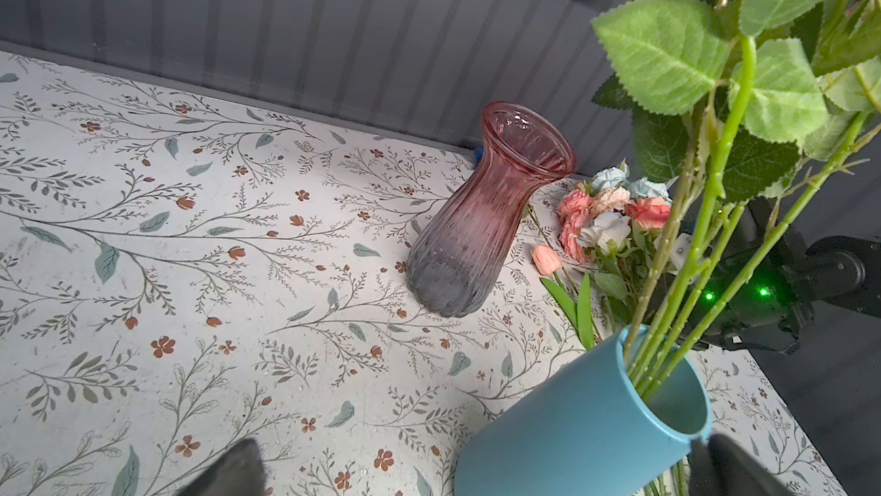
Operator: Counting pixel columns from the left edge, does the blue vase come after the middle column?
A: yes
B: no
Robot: A
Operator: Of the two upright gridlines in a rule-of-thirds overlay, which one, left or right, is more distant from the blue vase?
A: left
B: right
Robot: A
